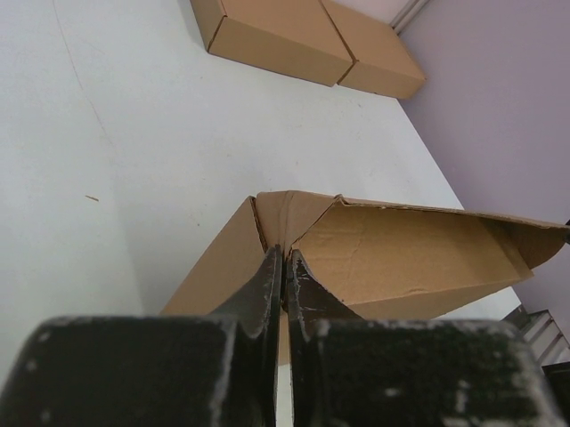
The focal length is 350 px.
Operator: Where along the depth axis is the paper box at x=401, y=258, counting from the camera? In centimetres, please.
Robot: 23.1 centimetres
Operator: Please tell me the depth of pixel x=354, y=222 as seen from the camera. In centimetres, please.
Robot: 22.5 centimetres
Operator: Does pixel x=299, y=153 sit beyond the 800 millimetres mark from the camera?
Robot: no
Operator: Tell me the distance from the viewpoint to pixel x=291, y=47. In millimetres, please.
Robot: 545 millimetres
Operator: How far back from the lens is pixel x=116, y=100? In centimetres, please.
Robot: 37.8 centimetres
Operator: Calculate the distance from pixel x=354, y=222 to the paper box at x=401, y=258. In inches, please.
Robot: 1.6 inches
